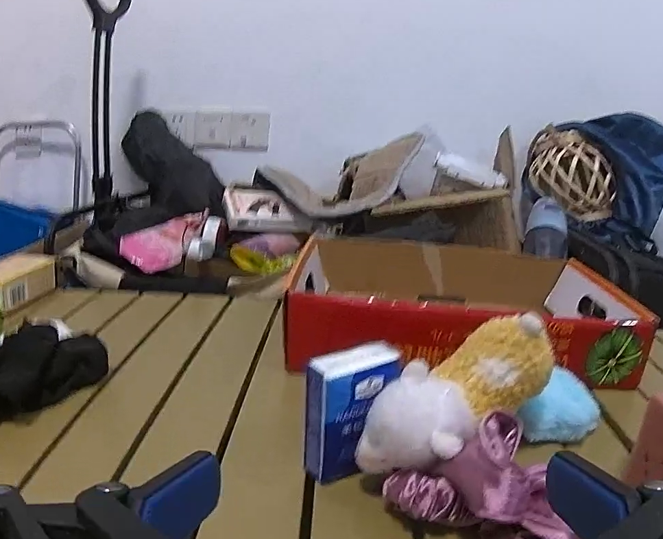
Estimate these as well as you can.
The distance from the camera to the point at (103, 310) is 21.9 inches.
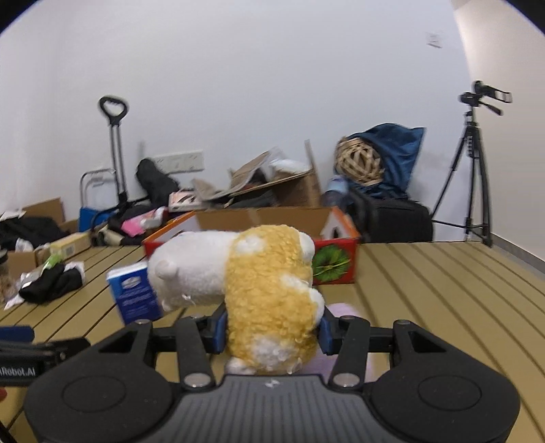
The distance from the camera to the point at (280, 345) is 4.0 inches.
